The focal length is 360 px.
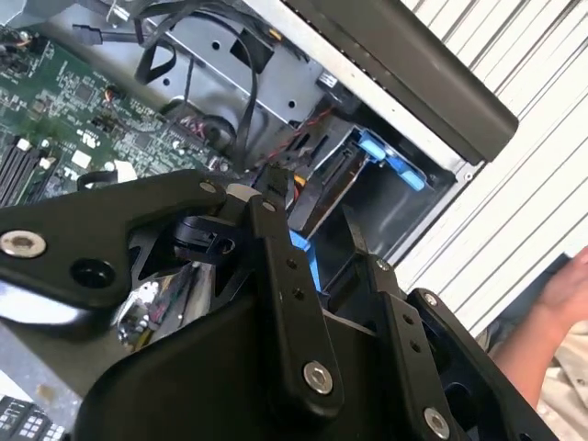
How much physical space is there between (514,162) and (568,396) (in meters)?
0.455

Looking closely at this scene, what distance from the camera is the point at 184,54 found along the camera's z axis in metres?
0.307

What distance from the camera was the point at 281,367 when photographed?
0.064 m

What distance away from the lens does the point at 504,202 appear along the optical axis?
1.344 ft

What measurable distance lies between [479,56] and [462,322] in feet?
1.045

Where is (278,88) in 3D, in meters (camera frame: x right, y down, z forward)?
(-0.010, -0.089, 0.245)

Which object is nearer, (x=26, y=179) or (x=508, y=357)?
(x=26, y=179)

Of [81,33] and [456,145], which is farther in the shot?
[81,33]

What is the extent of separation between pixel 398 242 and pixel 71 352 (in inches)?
7.82

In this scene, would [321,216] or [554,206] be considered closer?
[321,216]

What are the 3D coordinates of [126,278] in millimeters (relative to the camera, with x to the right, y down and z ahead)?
(-31, 11, 67)

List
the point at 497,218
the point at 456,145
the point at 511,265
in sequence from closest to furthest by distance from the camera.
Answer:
the point at 456,145, the point at 497,218, the point at 511,265

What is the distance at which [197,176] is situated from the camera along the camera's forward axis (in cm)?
10.9

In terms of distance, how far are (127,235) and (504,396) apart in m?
0.096

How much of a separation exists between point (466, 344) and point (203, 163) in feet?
0.926

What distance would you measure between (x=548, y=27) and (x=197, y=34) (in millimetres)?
332

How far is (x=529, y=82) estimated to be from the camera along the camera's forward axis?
36.2 cm

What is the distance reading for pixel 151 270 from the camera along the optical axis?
0.095 m

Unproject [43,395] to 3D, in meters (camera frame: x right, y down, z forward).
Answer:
(-0.042, 0.030, 0.061)

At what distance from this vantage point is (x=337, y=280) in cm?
12.5

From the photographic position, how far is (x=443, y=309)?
0.113 meters

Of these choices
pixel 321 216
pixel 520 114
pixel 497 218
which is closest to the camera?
pixel 321 216

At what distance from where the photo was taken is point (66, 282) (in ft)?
0.198
